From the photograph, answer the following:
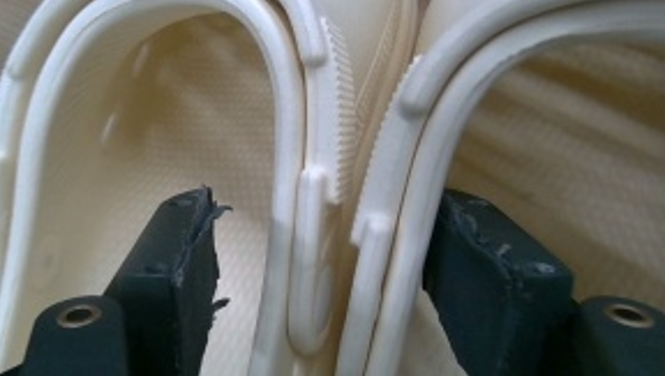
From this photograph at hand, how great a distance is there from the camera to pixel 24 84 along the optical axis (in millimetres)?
115

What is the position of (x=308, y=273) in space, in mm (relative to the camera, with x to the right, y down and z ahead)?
(-5, 17, 100)

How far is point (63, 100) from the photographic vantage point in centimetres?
11.9

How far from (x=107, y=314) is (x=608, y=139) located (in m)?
0.172

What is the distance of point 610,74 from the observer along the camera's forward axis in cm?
19.1

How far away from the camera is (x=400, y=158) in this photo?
9.4 centimetres

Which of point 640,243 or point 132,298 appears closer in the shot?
point 132,298

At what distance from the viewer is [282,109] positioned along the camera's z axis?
0.099 metres

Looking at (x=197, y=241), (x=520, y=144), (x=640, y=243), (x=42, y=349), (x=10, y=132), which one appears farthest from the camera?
(x=520, y=144)

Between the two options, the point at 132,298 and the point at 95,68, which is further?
the point at 95,68

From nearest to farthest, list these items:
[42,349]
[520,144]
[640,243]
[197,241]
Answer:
[42,349]
[197,241]
[640,243]
[520,144]

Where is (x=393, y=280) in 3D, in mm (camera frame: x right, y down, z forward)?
(10, 16, 86)

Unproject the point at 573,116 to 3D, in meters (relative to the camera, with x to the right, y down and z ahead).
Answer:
(0.084, -0.025, 0.186)

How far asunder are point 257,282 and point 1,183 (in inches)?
3.39

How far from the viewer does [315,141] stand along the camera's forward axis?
99 mm

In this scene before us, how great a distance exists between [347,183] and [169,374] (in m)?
0.048

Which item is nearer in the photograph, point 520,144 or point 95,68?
point 95,68

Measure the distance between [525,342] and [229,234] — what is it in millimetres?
129

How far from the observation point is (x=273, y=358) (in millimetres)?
103

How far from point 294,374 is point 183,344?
0.137 feet

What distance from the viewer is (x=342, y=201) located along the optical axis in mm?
104

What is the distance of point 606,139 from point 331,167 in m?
0.123

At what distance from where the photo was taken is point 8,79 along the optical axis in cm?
11.4
